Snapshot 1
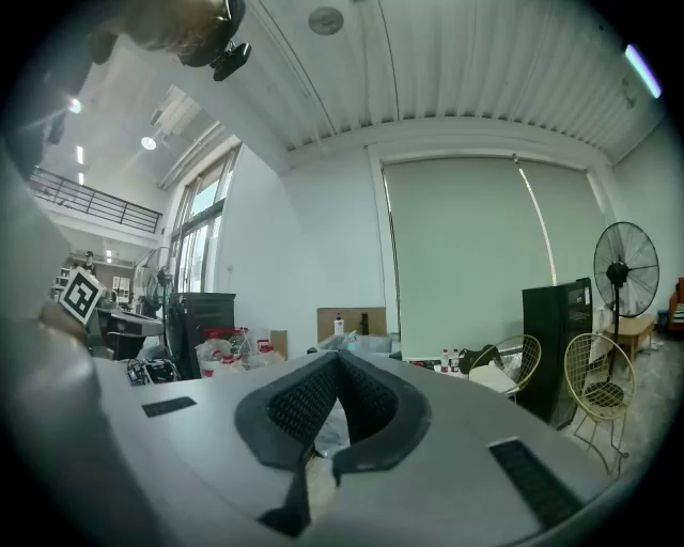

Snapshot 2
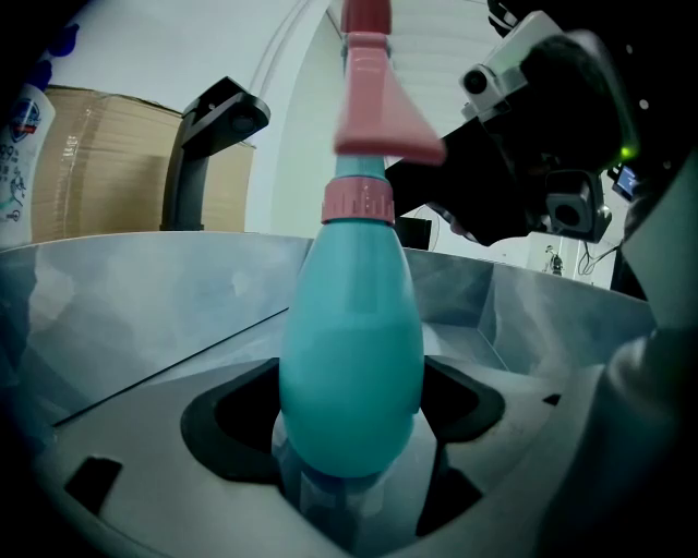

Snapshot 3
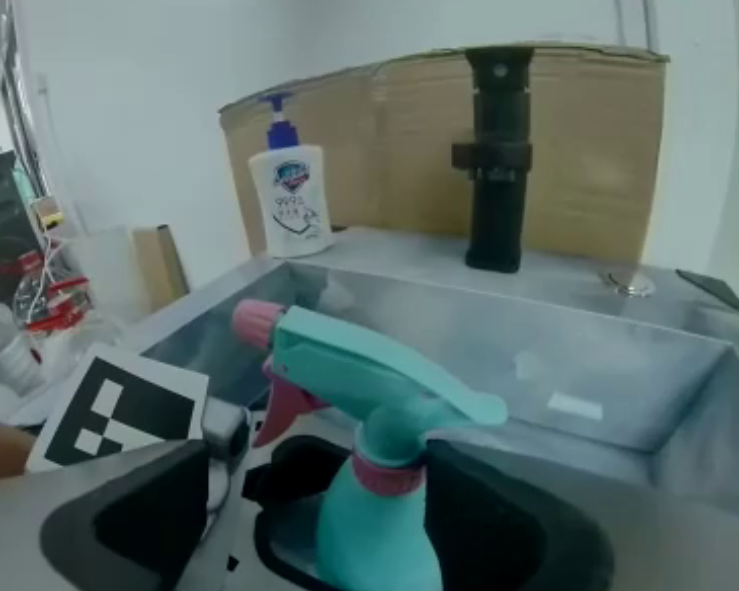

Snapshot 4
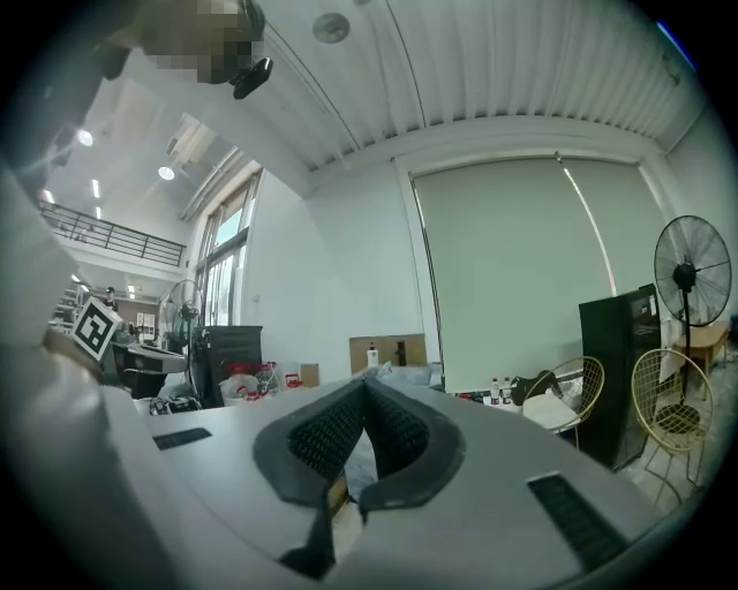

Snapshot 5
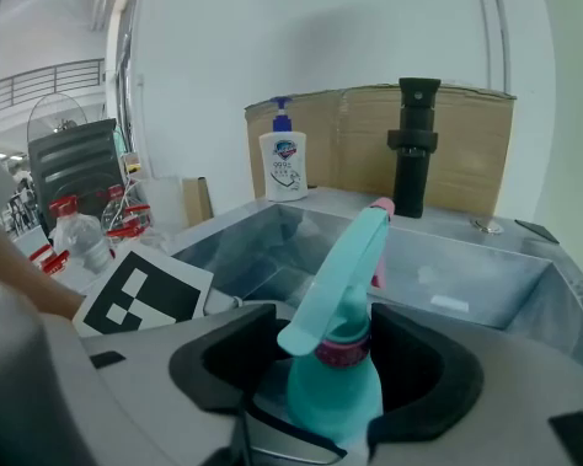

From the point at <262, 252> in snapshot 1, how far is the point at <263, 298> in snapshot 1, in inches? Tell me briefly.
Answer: About 21.3 inches apart.
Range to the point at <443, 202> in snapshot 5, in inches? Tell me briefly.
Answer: Its depth is about 10.2 inches.
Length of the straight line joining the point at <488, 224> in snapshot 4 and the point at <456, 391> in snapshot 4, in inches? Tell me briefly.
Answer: roughly 57.7 inches
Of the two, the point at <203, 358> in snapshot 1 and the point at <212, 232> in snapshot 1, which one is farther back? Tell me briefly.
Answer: The point at <212, 232> in snapshot 1, I'd say.
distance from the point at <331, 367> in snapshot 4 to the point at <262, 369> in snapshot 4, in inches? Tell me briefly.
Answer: 24.1 inches
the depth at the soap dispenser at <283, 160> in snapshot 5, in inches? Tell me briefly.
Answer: Estimated at 11.3 inches.
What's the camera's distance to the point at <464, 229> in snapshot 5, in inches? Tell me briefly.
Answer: Its depth is about 7.3 inches.
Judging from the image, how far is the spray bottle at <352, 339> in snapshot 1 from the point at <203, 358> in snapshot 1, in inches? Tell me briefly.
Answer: Around 45.8 inches.
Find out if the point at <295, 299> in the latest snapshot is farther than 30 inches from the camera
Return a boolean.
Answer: false
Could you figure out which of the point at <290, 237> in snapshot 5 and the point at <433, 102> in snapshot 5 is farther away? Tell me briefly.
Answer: The point at <290, 237> in snapshot 5 is further.
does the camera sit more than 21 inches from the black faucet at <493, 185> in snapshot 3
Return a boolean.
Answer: false
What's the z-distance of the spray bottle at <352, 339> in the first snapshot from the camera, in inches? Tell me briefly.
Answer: It's roughly 44.7 inches from the lens.
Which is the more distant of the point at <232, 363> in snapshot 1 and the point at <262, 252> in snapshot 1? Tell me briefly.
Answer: The point at <262, 252> in snapshot 1 is more distant.
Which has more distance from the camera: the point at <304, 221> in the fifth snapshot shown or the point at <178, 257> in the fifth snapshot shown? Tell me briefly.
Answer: That would be the point at <304, 221> in the fifth snapshot shown.
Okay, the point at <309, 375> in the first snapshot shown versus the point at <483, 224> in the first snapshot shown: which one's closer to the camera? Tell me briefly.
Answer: The point at <309, 375> in the first snapshot shown is in front.
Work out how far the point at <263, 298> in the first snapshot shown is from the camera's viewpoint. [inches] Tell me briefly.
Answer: The point at <263, 298> in the first snapshot shown sits about 66.6 inches away.
